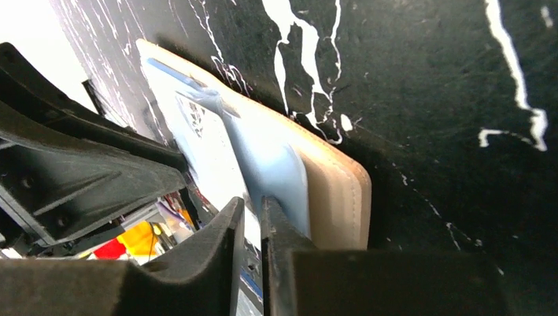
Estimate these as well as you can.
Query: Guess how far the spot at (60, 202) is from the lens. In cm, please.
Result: ~18.3 cm
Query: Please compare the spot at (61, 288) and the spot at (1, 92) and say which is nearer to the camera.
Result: the spot at (61, 288)
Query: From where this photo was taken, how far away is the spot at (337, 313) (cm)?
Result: ~3.0 cm
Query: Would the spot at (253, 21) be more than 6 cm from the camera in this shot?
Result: yep
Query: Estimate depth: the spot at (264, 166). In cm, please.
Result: ~12.7 cm
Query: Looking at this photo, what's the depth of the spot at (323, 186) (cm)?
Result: ~10.2 cm
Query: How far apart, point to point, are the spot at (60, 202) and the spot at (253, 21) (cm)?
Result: ~15.4 cm
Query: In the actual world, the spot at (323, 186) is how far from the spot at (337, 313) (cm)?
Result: ~7.2 cm
